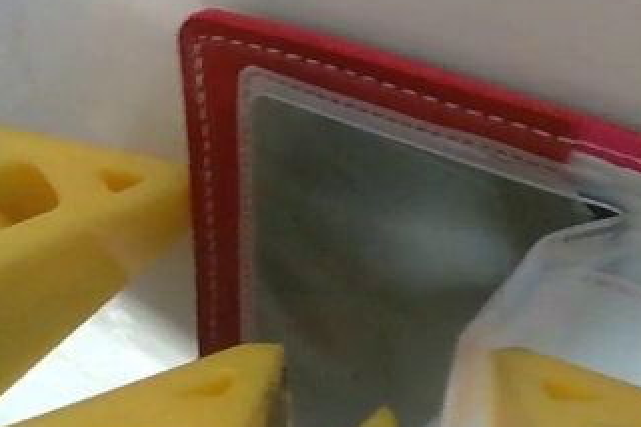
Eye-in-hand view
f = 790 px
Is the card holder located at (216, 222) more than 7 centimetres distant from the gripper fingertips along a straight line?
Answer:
No.
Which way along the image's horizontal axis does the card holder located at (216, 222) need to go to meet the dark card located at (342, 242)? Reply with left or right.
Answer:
right
